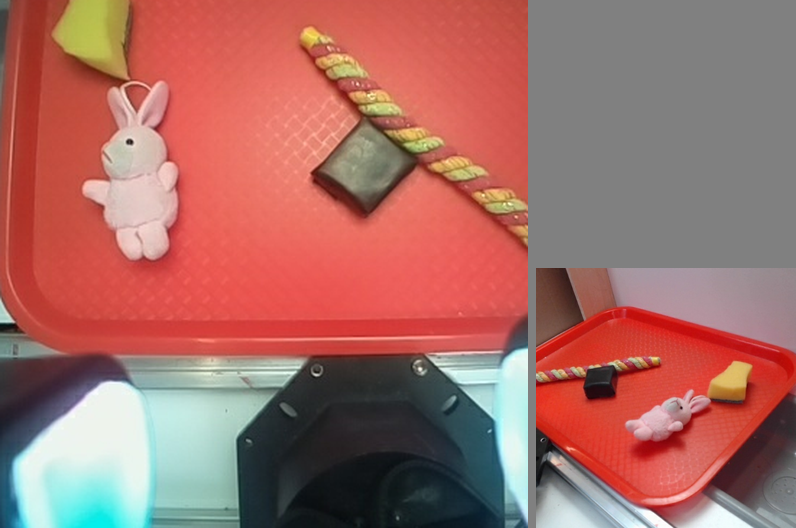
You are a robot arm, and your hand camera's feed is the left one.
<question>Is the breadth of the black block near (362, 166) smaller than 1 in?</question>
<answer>no</answer>
